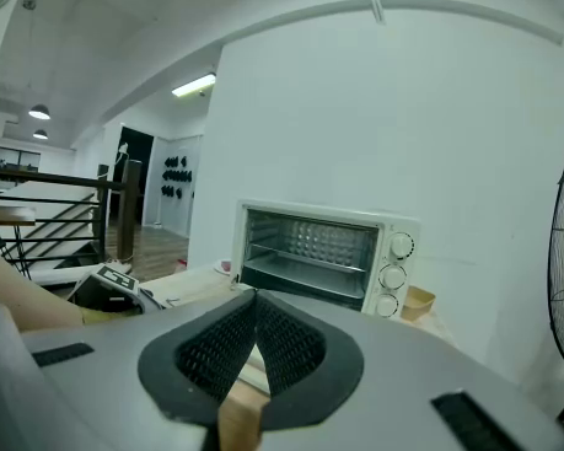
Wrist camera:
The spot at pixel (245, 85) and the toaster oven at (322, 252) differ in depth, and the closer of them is the toaster oven at (322, 252).
